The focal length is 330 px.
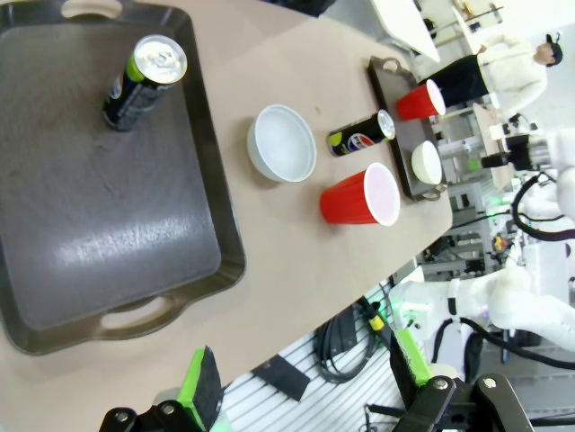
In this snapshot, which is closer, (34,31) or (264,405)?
(34,31)

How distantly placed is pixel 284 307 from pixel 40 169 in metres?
0.392

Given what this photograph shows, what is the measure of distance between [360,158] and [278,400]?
552 millimetres

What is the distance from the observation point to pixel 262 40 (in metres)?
0.532

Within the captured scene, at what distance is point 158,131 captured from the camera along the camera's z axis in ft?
1.232

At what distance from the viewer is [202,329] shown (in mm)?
391

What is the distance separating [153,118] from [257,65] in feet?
0.772

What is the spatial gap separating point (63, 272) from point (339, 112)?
0.600 metres

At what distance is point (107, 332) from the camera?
0.294m

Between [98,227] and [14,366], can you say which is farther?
[98,227]

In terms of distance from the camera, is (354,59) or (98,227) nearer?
(98,227)

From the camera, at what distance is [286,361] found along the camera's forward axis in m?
0.614

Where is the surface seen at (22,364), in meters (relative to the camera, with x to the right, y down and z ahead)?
(-0.247, 0.135, 0.219)

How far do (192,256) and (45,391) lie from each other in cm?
24.0

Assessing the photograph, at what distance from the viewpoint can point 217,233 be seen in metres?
0.421

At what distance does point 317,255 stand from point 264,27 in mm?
441

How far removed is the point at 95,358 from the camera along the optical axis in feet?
0.926

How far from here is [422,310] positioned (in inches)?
34.51

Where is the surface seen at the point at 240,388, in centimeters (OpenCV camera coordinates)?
(-7.7, 31.7, 56.8)

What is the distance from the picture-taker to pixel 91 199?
304 mm

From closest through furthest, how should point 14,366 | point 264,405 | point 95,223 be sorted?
1. point 14,366
2. point 95,223
3. point 264,405

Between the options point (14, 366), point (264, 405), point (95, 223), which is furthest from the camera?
point (264, 405)

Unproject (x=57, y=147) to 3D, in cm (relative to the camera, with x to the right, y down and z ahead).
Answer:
(-23.3, -7.9, 27.8)
